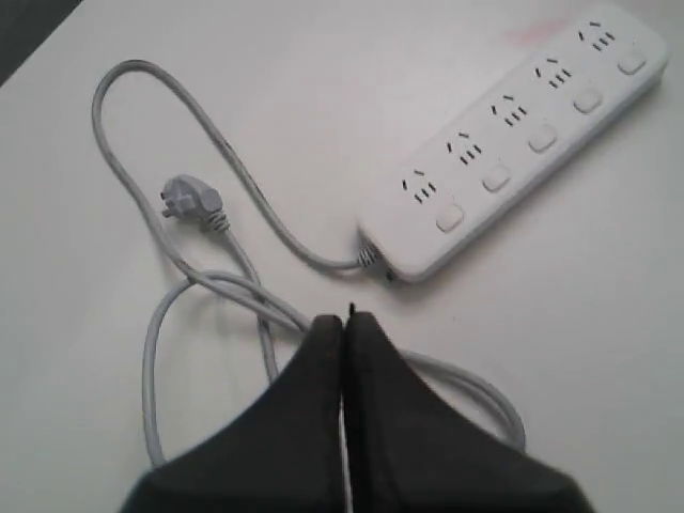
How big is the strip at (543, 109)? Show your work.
True size ≈ 24.7 cm
Endpoints: (378, 251), (645, 24)
Apparent size = √((645 − 378)² + (251 − 24)²) = 350 px
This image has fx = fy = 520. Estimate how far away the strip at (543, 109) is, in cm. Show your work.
Depth = focal length × true size / apparent size = 520 × 24.7 / 350 = 36.7 cm
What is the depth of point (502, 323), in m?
0.360
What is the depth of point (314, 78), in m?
0.455
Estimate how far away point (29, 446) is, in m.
0.395
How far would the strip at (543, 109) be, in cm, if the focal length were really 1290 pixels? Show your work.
Depth = focal length × true size / apparent size = 1290 × 24.7 / 350 = 91.0 cm
